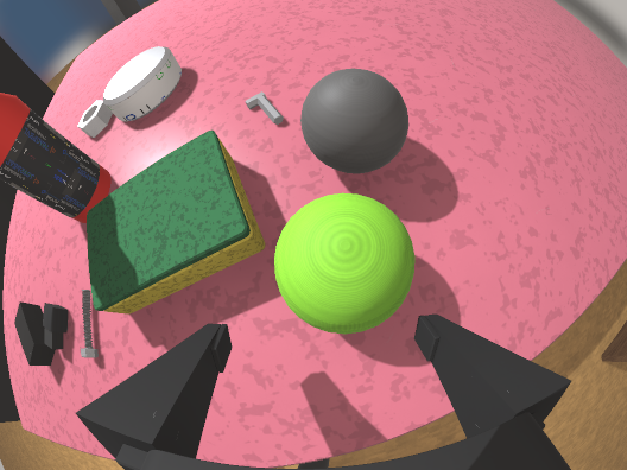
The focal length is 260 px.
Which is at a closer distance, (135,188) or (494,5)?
(135,188)

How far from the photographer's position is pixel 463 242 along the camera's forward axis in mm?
128

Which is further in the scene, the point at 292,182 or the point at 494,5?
the point at 494,5

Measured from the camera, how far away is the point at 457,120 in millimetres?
153

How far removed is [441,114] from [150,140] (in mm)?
233

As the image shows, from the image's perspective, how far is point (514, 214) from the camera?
12.9cm

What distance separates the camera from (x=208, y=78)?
0.642 ft

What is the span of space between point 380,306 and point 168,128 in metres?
0.209

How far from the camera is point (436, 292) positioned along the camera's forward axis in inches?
4.83

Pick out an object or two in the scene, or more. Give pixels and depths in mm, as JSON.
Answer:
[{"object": "bottle", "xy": [45, 154], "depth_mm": 101}, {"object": "hex key", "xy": [265, 107], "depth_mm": 164}, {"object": "ball", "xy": [344, 262], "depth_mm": 76}, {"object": "bolt", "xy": [88, 326], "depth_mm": 129}, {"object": "block", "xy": [39, 332], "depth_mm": 123}, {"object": "sponge", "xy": [170, 227], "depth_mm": 115}]

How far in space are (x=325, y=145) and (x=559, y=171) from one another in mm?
189

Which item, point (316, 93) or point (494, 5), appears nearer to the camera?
point (316, 93)

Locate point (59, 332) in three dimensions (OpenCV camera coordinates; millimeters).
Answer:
(-209, 83, 128)

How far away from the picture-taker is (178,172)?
125 mm

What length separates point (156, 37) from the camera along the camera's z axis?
0.858ft

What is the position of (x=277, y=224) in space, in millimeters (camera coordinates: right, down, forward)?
(-20, -6, 143)

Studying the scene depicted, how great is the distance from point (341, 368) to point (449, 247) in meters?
0.086

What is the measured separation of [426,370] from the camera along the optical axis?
0.111 meters
